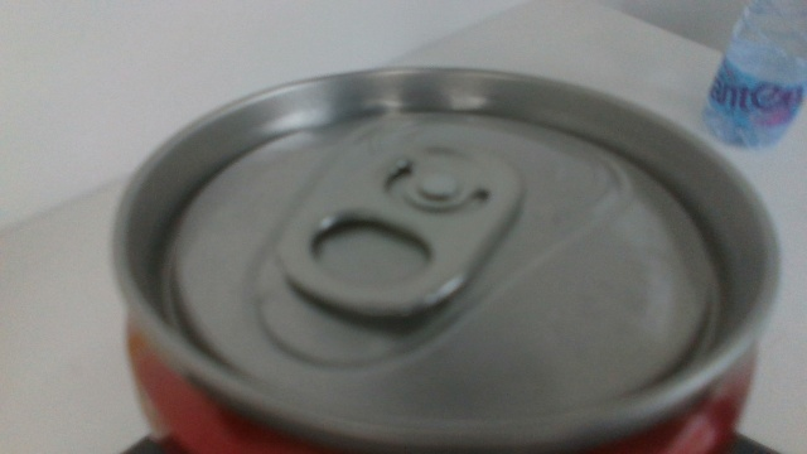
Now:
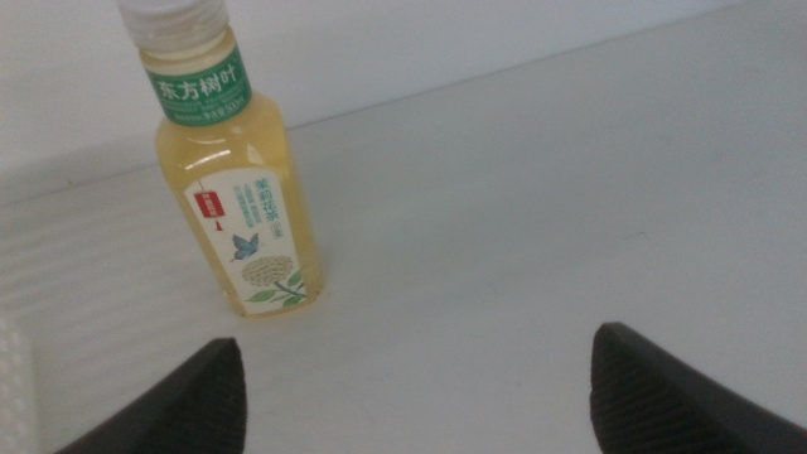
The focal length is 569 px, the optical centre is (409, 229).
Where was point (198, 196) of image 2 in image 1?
out of view
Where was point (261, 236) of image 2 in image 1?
out of view
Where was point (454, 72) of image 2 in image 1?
[137, 163]
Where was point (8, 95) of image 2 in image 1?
out of view
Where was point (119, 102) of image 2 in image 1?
out of view
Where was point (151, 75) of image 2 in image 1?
out of view
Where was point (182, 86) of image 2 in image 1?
out of view
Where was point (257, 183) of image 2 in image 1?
out of view
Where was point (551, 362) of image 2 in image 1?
out of view
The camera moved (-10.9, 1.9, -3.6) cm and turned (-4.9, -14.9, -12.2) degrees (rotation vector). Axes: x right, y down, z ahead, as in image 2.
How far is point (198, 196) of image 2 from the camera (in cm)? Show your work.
Same point in image 1: out of view, so can't triangulate
Depth by eye ≈ 27.0 cm
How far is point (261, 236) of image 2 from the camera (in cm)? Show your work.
Same point in image 1: out of view, so can't triangulate
Depth by eye ≈ 30.0 cm
